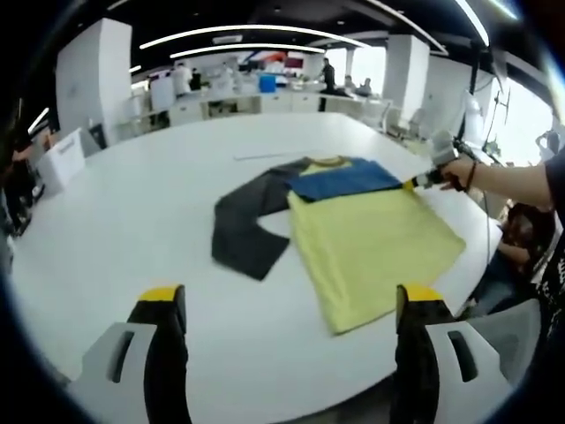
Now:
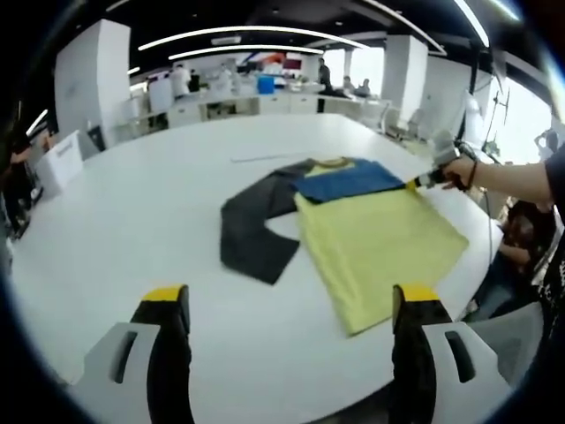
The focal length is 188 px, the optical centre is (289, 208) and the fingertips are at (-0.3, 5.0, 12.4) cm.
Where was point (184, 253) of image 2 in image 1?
[178, 250]
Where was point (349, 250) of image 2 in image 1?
[341, 249]
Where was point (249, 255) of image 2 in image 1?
[240, 253]
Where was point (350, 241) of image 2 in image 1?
[341, 240]
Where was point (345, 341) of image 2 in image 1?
[331, 340]
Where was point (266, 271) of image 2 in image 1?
[255, 268]
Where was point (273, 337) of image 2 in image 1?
[261, 334]
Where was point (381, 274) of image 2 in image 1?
[375, 273]
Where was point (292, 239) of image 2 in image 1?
[283, 237]
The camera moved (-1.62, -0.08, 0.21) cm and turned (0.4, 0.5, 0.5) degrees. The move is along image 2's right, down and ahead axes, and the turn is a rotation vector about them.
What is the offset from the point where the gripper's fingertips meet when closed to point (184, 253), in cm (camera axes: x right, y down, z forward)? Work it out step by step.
In image 1: (178, 250)
Lens distortion: too large to triangulate
Depth ≈ 26.0 cm
Right of the camera ≈ -16.7 cm
Down from the camera ≈ 7.1 cm
From the fingertips = (right, down, depth) − fingertips = (-16.7, 7.1, 26.0) − (-0.3, 5.0, 12.4) = (-16.4, 2.1, 13.6) cm
Between the fingers? no
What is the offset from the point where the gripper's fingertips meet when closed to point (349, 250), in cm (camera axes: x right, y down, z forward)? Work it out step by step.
In image 1: (341, 249)
Lens distortion: too large to triangulate
Depth ≈ 28.1 cm
Right of the camera ≈ 9.4 cm
Down from the camera ≈ 6.6 cm
From the fingertips = (right, down, depth) − fingertips = (9.4, 6.6, 28.1) − (-0.3, 5.0, 12.4) = (9.7, 1.6, 15.7) cm
Between the fingers? no
